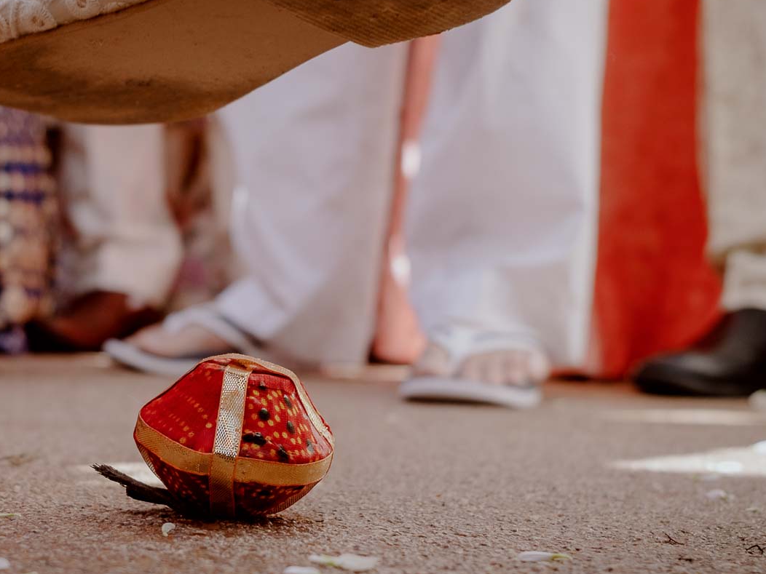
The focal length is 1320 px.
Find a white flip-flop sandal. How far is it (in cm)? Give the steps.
Location: (187, 359)
Opposite edges: (111, 357), (242, 331)
Size in the image = √((242 − 111)² + (357 − 331)²) = 134 px
True size ≈ 14.0 cm
Distance from the camera = focal length × true size ÷ size in the image = 1320 × 14.0 ÷ 134 = 137.9 cm
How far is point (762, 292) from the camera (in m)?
1.355
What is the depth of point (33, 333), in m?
1.715
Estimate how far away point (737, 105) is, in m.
1.405
